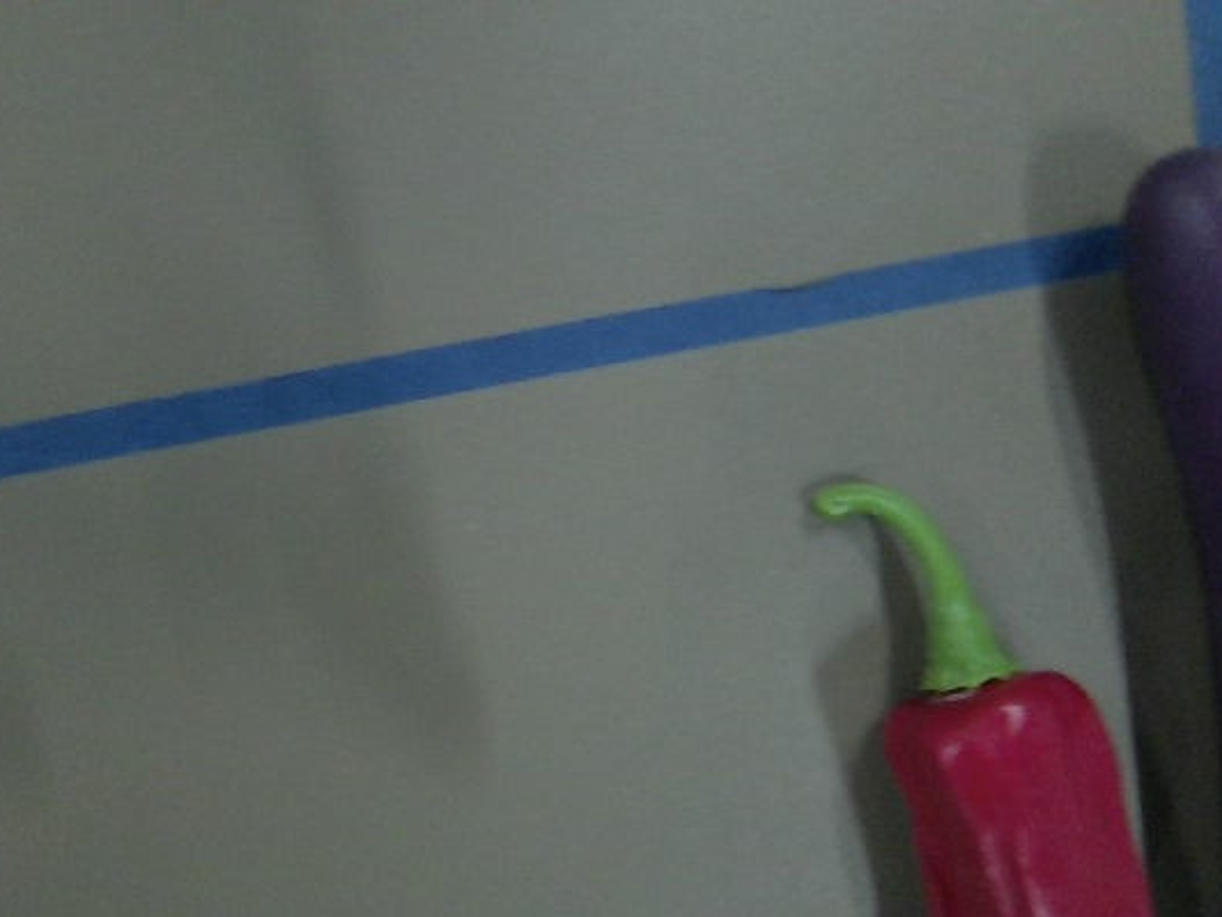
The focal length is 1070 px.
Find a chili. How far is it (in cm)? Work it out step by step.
Position in the image: (1023, 899)
Opposite edges: (905, 804), (1117, 761)
Size in pixels = sqrt((1117 - 905)^2 + (804 - 761)^2) = 216 px
Actual size: about 4.3 cm
Distance = focal length * actual size / size in pixels = 1070 * 4.3 / 216 = 21.3 cm
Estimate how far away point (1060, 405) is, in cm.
23.1
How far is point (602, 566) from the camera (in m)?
0.23
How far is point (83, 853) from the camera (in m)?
0.22
